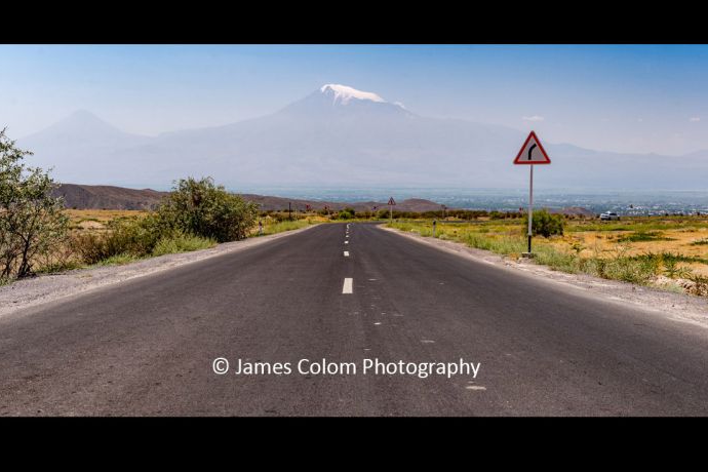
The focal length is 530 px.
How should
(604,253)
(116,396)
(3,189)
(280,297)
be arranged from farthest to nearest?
(604,253) → (3,189) → (280,297) → (116,396)

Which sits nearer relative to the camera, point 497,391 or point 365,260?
point 497,391

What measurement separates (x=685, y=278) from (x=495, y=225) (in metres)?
49.0

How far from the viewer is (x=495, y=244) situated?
21.4m

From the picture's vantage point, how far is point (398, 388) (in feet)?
14.4

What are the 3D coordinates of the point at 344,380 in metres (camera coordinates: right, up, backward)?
(-0.08, -1.25, -4.57)

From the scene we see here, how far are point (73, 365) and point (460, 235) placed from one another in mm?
27640

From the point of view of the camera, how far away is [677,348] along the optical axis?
19.1 ft

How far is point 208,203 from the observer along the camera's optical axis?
27.0 m

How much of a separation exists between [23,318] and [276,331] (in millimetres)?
3796

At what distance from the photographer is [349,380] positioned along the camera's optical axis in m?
4.57

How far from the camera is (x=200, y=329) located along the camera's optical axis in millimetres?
6498

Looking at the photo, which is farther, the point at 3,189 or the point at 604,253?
the point at 604,253

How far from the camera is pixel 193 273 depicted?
1275cm

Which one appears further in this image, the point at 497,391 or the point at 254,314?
the point at 254,314

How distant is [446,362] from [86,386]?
3.20 m

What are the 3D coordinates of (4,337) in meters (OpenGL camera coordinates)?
(-4.12, -1.19, -6.17)

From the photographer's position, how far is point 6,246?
40.6 ft

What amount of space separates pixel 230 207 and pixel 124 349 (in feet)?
76.1

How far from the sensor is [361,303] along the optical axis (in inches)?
332

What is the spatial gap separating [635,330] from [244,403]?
5.15 m

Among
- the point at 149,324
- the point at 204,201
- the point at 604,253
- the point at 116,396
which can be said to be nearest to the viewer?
the point at 116,396

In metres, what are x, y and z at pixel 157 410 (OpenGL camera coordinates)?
(-1.43, -1.27, -3.83)
